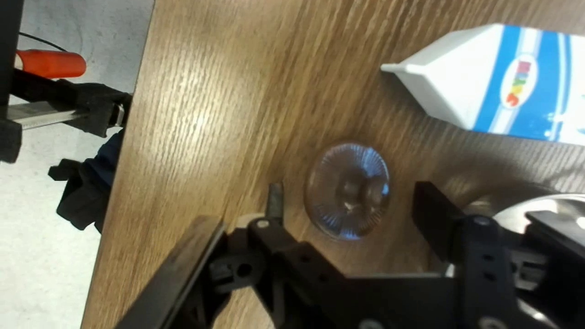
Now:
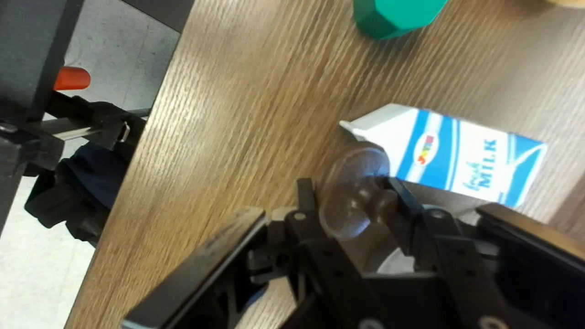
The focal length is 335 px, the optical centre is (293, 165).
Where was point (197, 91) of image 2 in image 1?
[190, 47]
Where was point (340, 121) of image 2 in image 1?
[382, 65]
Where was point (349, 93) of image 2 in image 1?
[391, 26]
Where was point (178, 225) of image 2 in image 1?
[189, 220]
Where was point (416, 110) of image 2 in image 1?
[500, 26]
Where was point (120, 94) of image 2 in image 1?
hidden
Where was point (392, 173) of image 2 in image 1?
[468, 124]
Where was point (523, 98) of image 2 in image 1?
out of view
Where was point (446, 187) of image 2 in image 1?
[550, 137]
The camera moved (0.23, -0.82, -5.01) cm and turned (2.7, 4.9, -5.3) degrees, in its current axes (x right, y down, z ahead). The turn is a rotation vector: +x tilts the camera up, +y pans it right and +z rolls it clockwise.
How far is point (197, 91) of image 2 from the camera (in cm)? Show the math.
Match in image 1: (190, 47)
Lens distortion: small
With the camera's turn undone = (190, 47) rotated by (-2.7, -4.9, 5.3) degrees = (171, 51)
Parallax in y = 51 − 91 = -40 px
Pixels from centre = 51 − 165 = -114 px
Depth = (focal length × move down − pixels from centre × move ahead) ÷ parallax = (335 × (-0.82) − (-114) × (-5.01)) ÷ (-40) = (-274.7 − 571.14) ÷ (-40) = -845.84 ÷ (-40) = 21.1 cm
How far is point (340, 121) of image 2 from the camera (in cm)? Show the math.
Match in image 1: (382, 65)
Lens distortion: small
With the camera's turn undone = (382, 65) rotated by (-2.7, -4.9, 5.3) degrees = (359, 91)
Parallax in y = 91 − 121 = -30 px
Pixels from centre = 91 − 165 = -74 px
Depth = (focal length × move down − pixels from centre × move ahead) ÷ parallax = (335 × (-0.82) − (-74) × (-5.01)) ÷ (-30) = (-274.7 − 370.74) ÷ (-30) = -645.44 ÷ (-30) = 21.5 cm
